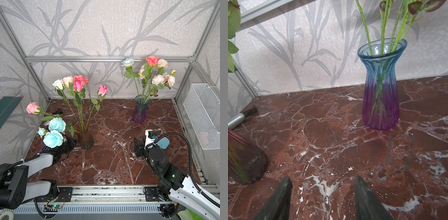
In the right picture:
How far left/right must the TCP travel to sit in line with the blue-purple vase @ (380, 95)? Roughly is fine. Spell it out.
sixteen centimetres right
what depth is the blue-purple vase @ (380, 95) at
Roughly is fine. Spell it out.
thirty-three centimetres
